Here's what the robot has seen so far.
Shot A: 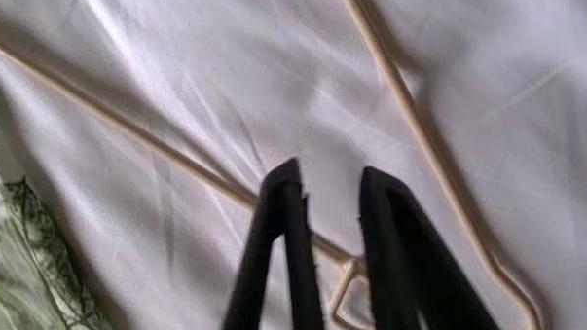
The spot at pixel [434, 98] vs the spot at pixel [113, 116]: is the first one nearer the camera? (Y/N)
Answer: Y.
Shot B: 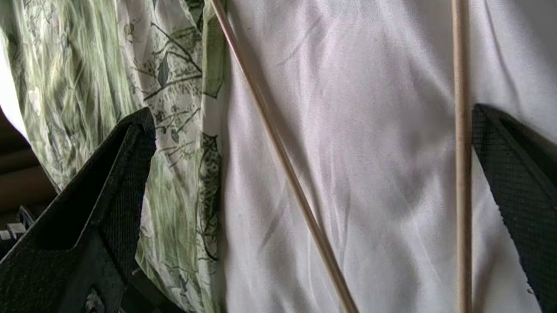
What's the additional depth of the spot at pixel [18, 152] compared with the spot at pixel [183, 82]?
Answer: Roughly 123.0 cm.
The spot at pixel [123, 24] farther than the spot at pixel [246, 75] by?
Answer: Roughly 7.4 cm.
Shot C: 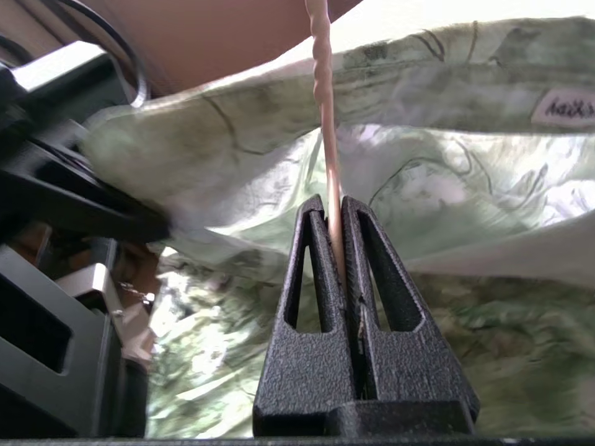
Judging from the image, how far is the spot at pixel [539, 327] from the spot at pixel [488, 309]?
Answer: Roughly 3.5 cm.
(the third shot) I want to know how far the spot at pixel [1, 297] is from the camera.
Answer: Roughly 42.6 cm.
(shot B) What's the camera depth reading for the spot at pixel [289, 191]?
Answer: Roughly 18.5 cm.
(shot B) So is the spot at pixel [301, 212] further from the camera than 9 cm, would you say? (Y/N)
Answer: Y.
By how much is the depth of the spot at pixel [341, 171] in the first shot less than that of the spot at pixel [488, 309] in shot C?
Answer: 8.5 cm.
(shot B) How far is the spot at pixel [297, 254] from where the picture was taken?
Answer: Roughly 19.2 cm.
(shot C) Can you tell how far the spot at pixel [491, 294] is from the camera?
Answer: Roughly 28.1 cm.
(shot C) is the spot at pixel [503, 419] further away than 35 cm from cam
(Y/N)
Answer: N.
